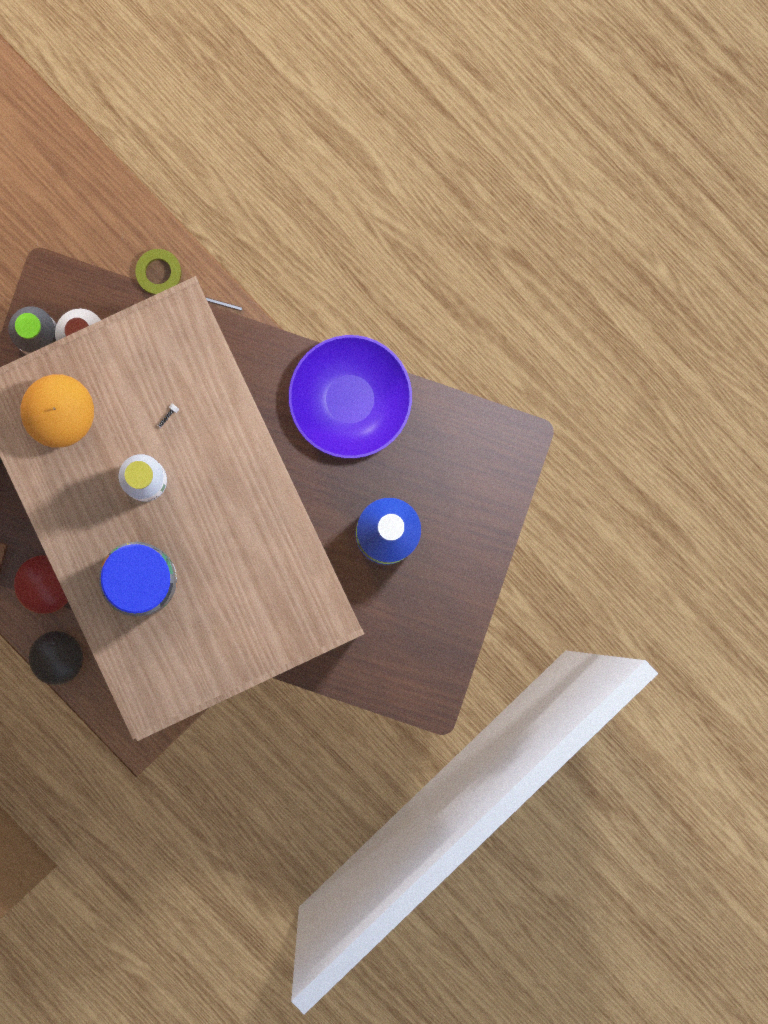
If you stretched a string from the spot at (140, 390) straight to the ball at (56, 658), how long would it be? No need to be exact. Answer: 0.5 m
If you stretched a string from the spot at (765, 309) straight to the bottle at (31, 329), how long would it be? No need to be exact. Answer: 1.3 m
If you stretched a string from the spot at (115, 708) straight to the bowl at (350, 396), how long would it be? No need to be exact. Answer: 0.5 m
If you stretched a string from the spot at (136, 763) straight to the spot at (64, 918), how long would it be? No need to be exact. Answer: 0.8 m
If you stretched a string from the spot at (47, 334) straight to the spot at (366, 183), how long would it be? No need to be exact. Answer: 1.0 m
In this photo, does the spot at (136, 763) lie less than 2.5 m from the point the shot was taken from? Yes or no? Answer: no
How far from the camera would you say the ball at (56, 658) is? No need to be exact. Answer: 4.1 m
